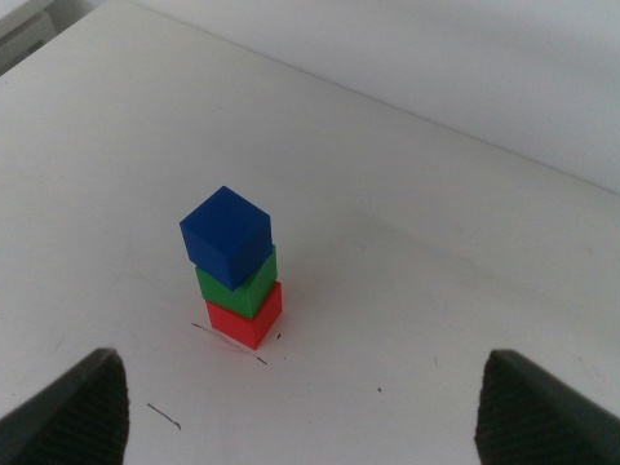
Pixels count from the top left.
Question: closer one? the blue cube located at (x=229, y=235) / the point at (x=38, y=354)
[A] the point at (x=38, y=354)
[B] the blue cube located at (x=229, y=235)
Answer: B

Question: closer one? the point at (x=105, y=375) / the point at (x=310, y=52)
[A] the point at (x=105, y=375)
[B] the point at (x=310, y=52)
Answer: A

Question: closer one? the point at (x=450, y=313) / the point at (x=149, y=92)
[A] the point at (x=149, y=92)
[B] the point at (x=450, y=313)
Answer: B

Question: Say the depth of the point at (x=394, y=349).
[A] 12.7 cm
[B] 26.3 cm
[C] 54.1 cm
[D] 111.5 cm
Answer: C

